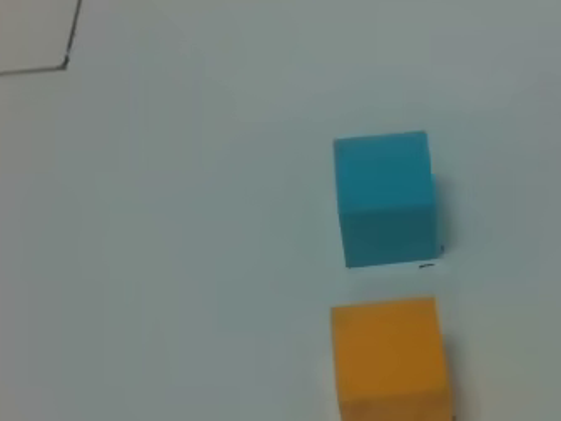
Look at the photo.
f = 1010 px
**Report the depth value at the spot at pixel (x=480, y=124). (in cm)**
The distance from the camera to the spot at pixel (x=480, y=124) comes out to 49.0 cm.

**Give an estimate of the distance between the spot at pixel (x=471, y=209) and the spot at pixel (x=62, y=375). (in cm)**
Taking depth into account, the spot at pixel (x=471, y=209) and the spot at pixel (x=62, y=375) are 19.2 cm apart.

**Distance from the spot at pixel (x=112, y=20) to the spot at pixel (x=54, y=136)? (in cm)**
The 3D distance between the spot at pixel (x=54, y=136) and the spot at pixel (x=112, y=20) comes to 8.8 cm.

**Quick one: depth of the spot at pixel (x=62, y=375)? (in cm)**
The range from the camera to the spot at pixel (x=62, y=375) is 42.7 cm.

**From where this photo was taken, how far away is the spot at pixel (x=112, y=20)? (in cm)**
From where the picture was taken, the spot at pixel (x=112, y=20) is about 57.3 cm away.

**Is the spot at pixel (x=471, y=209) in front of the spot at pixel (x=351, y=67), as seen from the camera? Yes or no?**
Yes.

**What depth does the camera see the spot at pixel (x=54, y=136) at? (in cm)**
From the viewpoint of this photo, the spot at pixel (x=54, y=136) is 51.9 cm away.

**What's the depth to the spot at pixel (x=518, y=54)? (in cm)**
The camera sees the spot at pixel (x=518, y=54) at a depth of 51.8 cm.

